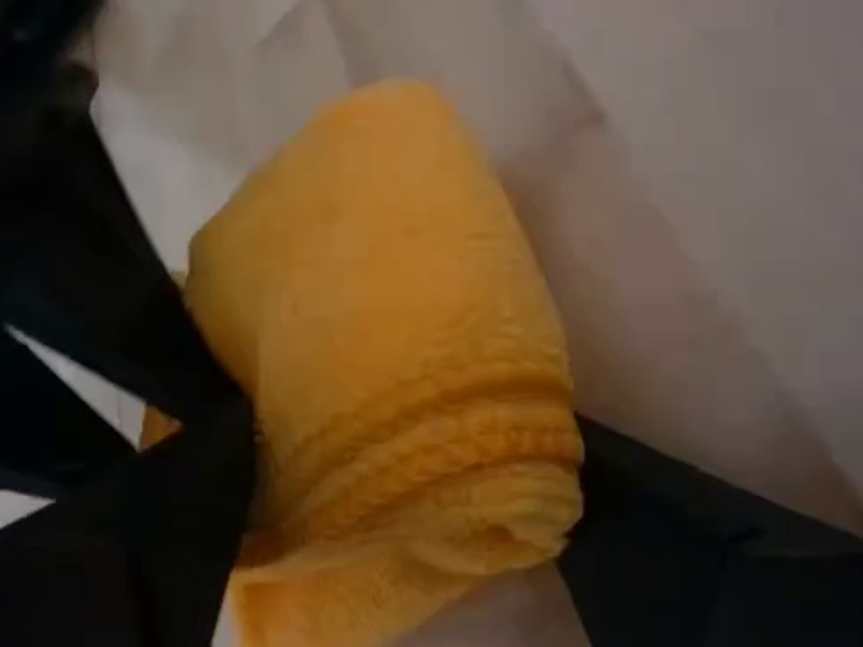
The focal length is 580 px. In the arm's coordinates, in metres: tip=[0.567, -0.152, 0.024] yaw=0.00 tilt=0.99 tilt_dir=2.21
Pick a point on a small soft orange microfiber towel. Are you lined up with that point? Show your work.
Small soft orange microfiber towel: at (369, 302)
Spot straight below the gripper: (401, 430)
Gap right in the image ≈ 0.012 m, after correcting for the viewing angle (in raw pixels, the point is left of the landing spot)
Gap up in the image ≈ 0.015 m
Image right, in the arm's axes = (cos(yaw), sin(yaw)) = (cos(0.00), sin(0.00)) = (1.000, 0.000)
Image up, in the arm's axes = (-sin(yaw), cos(yaw)) = (0.000, 1.000)
Move = gap right * image right + gap up * image up = 0.012 * (1.000, 0.000) + 0.015 * (0.000, 1.000) = (0.012, 0.015) m
New position = tip + move = (0.567, -0.152) + (0.012, 0.015) = (0.579, -0.137) m
Length of the move = sqrt(0.012^2 + 0.015^2) = 0.019 m
Lined up (within 0.02 m)? 0.019 < 0.02, so yes
